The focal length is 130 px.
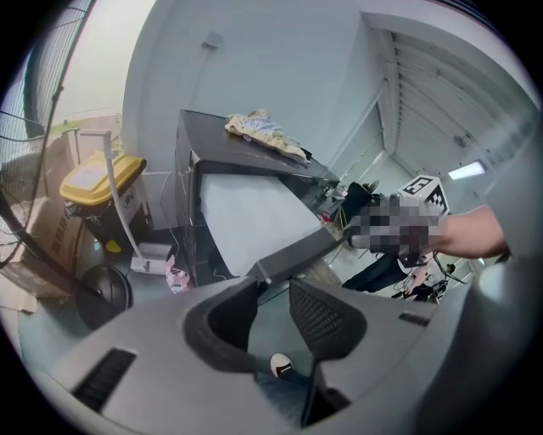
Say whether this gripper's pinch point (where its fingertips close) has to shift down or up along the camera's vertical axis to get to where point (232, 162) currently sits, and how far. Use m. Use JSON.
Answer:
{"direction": "up", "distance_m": 0.138}

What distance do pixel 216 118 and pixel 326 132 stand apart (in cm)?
135.4

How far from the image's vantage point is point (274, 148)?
33.6 centimetres

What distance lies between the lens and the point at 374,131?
219.4 centimetres

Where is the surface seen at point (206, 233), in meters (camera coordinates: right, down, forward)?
(-0.145, 0.038, 0.265)

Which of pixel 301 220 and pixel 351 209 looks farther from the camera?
pixel 351 209

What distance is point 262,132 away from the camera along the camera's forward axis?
0.328 meters

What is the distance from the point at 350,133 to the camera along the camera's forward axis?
1.538m

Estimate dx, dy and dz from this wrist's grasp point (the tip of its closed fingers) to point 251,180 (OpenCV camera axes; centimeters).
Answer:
(-4.0, -11.0, 8.9)

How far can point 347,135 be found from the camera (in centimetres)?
155.9

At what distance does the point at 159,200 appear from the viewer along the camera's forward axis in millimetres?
640

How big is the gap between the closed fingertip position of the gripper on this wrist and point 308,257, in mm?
36

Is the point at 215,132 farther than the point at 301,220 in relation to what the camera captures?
Yes

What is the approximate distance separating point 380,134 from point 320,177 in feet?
13.458

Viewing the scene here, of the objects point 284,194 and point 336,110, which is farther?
point 336,110

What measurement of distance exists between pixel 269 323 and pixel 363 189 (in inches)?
113.04

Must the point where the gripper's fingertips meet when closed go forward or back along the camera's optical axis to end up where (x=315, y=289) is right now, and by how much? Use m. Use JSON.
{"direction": "back", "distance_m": 0.037}

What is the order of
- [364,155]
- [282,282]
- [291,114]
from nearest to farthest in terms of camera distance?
[282,282]
[291,114]
[364,155]

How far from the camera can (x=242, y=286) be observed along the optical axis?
7.9 cm

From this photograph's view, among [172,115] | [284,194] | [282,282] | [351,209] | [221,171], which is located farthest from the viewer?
[351,209]

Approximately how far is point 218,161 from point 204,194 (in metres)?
0.060

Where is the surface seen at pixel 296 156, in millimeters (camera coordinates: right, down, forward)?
(76, -183, 370)

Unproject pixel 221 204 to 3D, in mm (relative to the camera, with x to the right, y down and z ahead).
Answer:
(-61, -14, 147)

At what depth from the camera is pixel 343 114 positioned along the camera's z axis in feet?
3.819

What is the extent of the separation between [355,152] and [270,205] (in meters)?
3.395

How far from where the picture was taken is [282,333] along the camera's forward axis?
683mm

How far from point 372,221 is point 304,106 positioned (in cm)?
118.0
